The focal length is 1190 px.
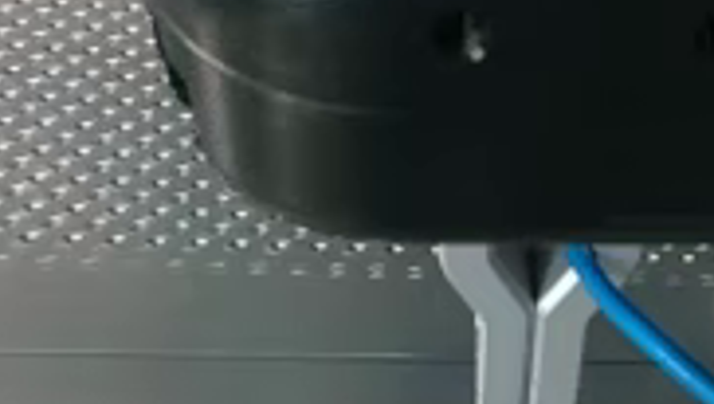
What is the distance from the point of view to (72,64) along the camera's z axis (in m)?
0.686

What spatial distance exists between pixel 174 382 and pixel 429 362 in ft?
0.395

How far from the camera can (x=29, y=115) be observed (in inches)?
25.77

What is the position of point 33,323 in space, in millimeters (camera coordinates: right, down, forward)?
(-149, 57, 560)

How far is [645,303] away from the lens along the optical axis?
1.996ft

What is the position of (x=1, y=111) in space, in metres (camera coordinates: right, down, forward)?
(-0.186, -0.046, 0.654)

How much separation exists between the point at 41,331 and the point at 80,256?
48 mm

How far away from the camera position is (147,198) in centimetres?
62.1

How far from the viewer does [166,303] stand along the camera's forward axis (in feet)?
1.887

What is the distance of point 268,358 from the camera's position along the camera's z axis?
55.9 centimetres

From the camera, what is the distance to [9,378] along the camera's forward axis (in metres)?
0.538

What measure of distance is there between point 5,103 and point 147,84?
0.245 ft

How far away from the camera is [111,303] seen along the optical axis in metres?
0.572

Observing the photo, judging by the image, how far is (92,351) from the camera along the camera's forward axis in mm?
553

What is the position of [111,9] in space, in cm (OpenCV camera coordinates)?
(-14.2, -11.0, 72.2)
